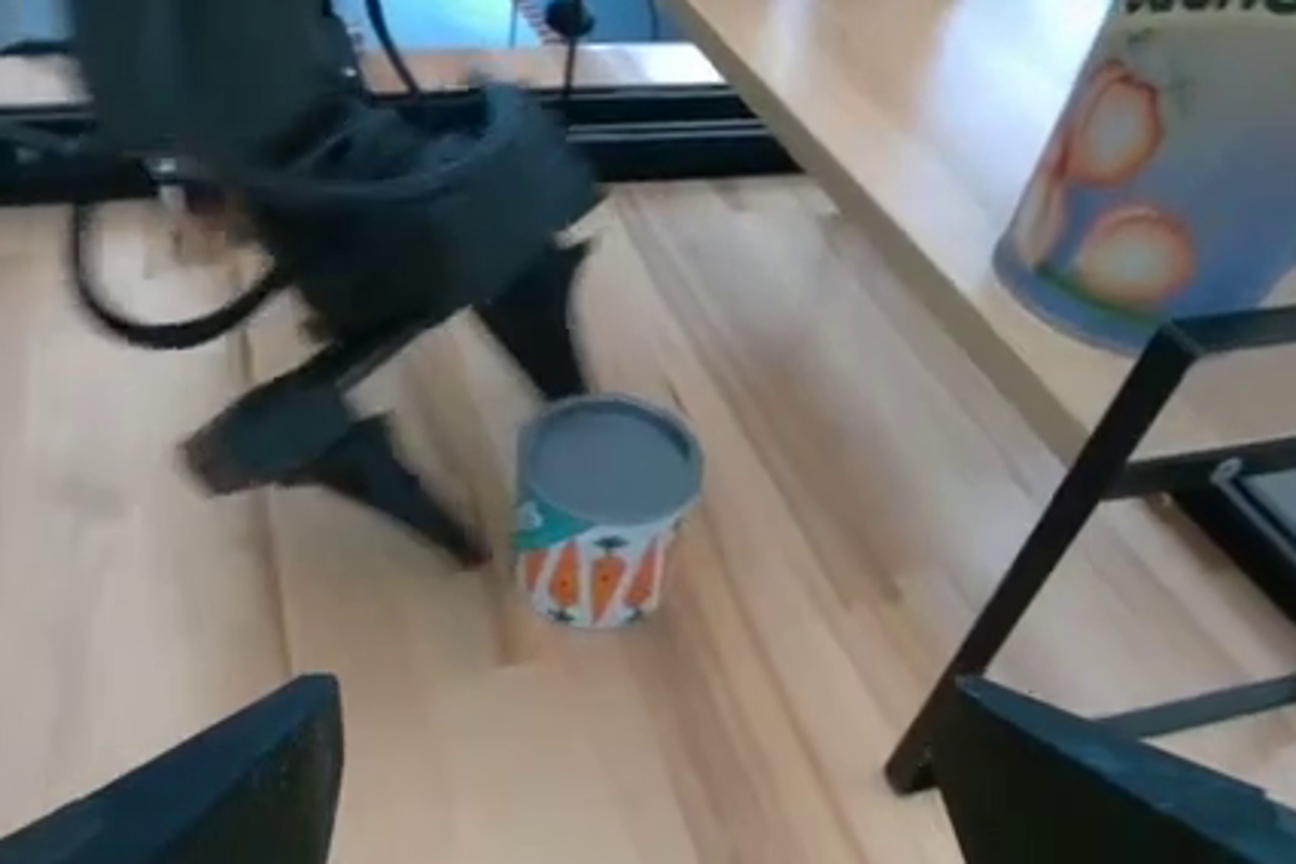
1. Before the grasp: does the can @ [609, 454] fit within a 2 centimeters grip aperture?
no
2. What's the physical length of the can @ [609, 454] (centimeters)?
8.3
